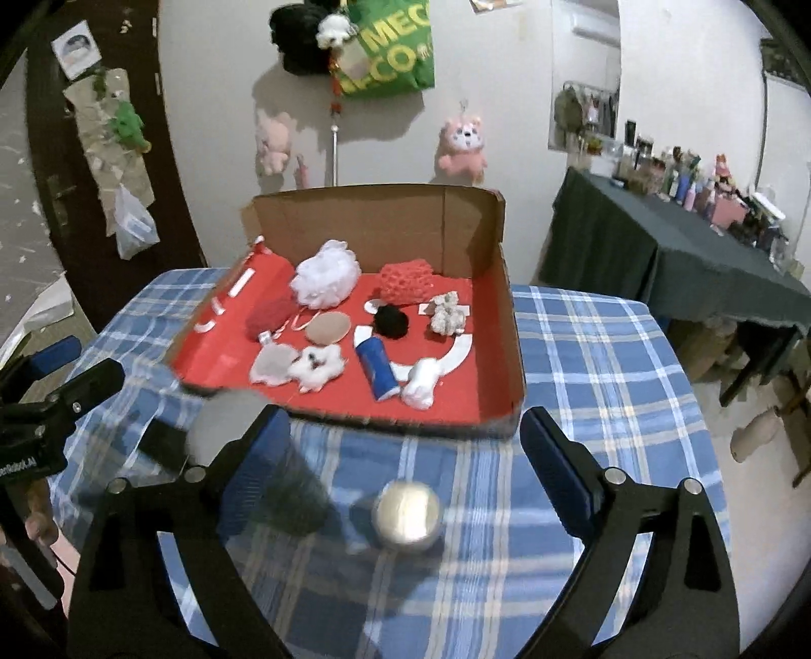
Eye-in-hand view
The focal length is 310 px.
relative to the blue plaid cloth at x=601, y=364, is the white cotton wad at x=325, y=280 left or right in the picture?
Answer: Left
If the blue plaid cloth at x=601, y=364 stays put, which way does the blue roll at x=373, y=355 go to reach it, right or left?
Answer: Right
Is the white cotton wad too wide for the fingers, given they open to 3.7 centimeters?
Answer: Yes
